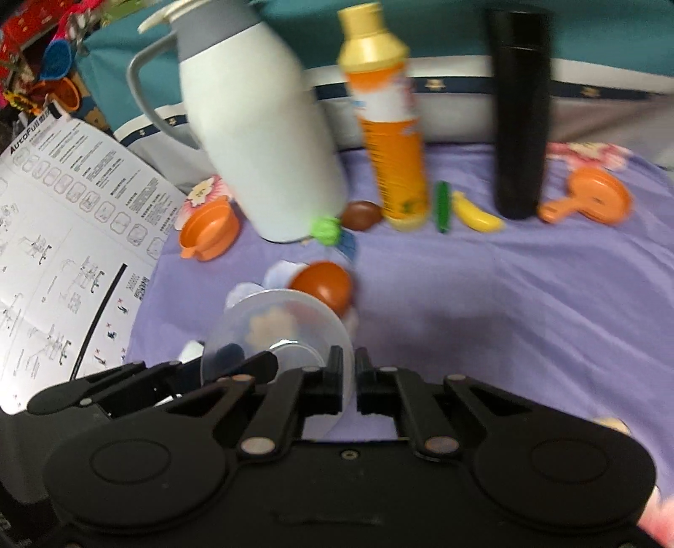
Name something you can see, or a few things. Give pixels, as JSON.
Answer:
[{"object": "printed sheet", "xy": [63, 236]}]

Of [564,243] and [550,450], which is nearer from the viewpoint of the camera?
[550,450]

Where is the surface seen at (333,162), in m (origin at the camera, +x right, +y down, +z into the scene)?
(-0.019, -0.138, 0.356)

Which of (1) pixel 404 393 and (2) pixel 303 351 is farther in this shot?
(2) pixel 303 351

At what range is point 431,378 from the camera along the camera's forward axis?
249 mm

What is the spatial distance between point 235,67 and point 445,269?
0.28m

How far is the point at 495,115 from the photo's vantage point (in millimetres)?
247

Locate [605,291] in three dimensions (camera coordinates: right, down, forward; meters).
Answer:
(0.256, 0.014, 0.234)

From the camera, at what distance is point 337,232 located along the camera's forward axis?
35.3 centimetres

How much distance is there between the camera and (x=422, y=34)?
0.805ft

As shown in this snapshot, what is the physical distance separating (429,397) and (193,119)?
32.3 cm

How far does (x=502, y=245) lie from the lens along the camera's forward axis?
0.30 m

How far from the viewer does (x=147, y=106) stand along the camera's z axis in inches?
8.55

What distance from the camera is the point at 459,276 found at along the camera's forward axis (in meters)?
0.30

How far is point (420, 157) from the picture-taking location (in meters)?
0.28

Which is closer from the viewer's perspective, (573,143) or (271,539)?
(271,539)

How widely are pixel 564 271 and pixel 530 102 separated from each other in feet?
0.55

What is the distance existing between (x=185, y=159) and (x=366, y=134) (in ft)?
1.39
